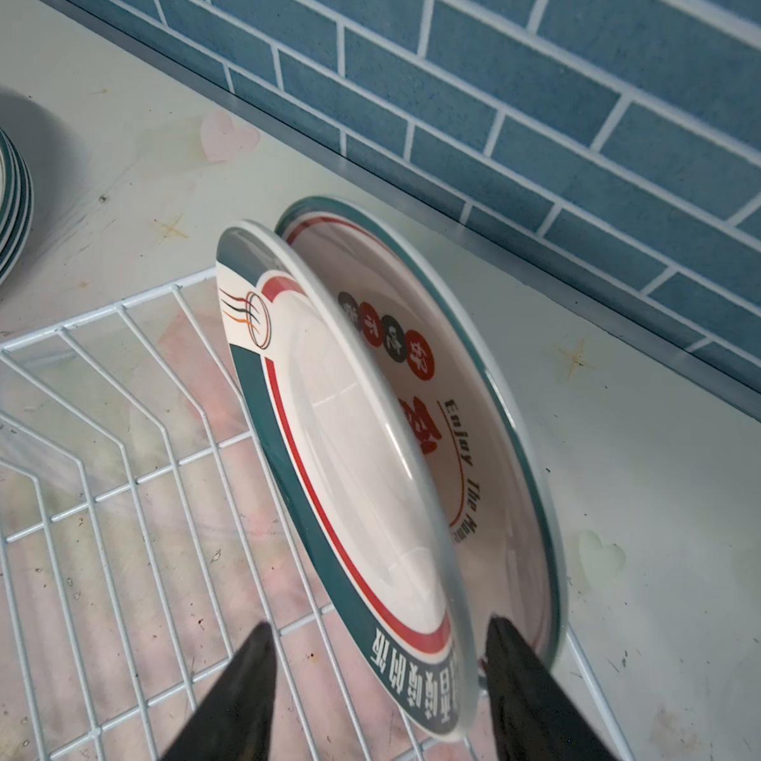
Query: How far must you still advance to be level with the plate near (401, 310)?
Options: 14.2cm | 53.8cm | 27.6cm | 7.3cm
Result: 7.3cm
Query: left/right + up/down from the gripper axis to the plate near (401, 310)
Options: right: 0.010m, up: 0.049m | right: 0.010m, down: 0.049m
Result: right: 0.010m, up: 0.049m
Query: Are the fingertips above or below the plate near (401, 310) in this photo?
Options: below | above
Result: below
